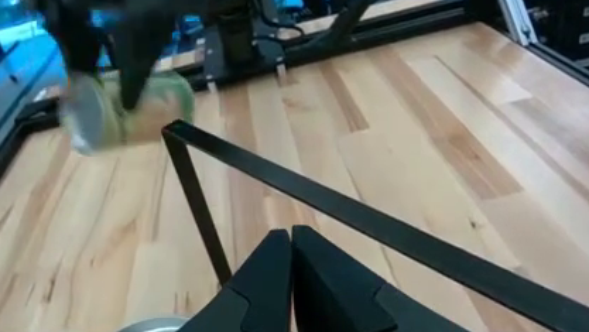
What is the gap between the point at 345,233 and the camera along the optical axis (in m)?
0.406

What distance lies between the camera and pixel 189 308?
1.194 feet

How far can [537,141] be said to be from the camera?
46.6 cm

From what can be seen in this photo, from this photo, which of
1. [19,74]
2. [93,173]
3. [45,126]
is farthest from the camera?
[19,74]

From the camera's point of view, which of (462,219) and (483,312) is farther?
(462,219)

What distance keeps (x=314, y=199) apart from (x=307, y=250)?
7.8cm

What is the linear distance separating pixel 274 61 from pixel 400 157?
29.3cm

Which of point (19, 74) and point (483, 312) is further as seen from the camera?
point (19, 74)

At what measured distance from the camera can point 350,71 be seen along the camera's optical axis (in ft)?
2.182

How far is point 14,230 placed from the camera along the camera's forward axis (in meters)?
0.486

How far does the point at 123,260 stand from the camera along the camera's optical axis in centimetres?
42.2

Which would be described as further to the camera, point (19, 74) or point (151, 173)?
point (19, 74)

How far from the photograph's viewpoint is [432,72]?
2.021 ft

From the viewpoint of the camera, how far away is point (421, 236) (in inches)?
5.59

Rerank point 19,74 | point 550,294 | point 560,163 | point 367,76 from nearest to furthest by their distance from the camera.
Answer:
point 550,294
point 560,163
point 367,76
point 19,74

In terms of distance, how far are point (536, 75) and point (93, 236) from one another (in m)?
0.534

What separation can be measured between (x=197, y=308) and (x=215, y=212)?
118 mm

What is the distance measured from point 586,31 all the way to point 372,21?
32.6 centimetres

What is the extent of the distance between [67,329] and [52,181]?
0.855 ft

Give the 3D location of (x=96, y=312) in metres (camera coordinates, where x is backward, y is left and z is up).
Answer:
(-0.373, 0.169, -0.126)

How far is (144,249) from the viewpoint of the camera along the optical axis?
42.9cm

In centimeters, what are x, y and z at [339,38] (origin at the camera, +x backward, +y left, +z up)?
(-70.9, -6.6, 19.4)

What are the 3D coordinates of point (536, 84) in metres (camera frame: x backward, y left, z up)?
(-0.553, -0.273, 0.094)
